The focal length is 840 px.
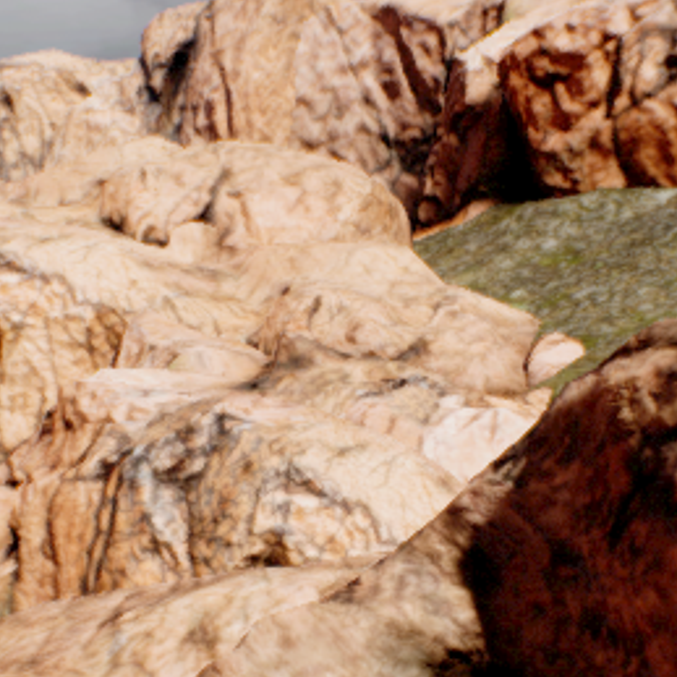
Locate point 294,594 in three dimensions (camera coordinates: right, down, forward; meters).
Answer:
(-0.41, 2.38, 7.43)

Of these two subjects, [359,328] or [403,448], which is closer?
[403,448]

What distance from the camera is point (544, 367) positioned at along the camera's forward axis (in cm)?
3599

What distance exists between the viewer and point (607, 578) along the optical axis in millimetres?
3705

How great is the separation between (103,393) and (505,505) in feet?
87.0

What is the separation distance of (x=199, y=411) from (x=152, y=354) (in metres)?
15.0

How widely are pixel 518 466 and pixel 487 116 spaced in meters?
67.1

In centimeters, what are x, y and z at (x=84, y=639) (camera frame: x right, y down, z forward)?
(-235, 281, 746)

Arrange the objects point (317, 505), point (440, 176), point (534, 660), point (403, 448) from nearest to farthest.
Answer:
point (534, 660) → point (317, 505) → point (403, 448) → point (440, 176)

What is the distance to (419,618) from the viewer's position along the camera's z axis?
14.6ft

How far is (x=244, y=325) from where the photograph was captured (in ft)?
147

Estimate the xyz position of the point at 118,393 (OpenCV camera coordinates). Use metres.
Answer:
(-7.61, 2.07, 29.14)

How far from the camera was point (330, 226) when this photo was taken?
57872 millimetres

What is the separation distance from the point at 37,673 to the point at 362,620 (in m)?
3.97

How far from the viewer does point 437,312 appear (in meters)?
40.7

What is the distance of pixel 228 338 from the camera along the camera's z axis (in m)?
43.5

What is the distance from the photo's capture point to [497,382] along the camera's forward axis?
35.4m

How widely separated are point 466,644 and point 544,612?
1.70 feet

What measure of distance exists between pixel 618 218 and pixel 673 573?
53071 millimetres

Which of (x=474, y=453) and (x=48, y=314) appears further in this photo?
(x=48, y=314)

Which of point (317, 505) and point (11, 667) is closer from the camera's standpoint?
point (11, 667)

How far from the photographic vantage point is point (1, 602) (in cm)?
2715

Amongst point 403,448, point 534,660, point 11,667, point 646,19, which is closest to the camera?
point 534,660
